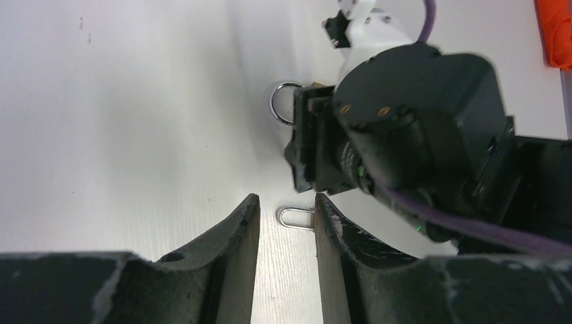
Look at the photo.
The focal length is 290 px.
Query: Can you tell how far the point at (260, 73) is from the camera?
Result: 35.0cm.
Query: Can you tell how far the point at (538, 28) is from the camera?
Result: 54.3cm.
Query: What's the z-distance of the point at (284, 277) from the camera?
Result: 34.7cm.
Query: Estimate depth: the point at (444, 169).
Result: 13.7cm.
